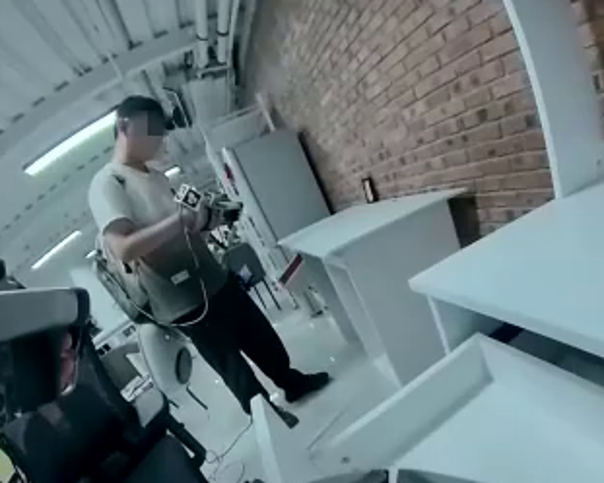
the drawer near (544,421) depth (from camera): 0.24 m.
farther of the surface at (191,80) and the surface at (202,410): The surface at (191,80).
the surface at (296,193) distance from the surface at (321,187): 0.31 m.
